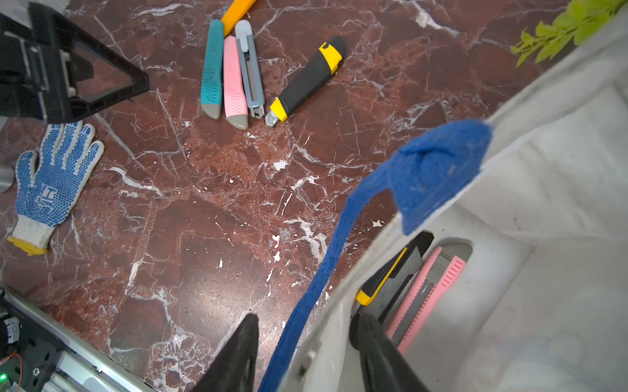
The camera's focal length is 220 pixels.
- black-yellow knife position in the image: x=390, y=274
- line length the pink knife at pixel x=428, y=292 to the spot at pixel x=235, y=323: 9.8 inches.
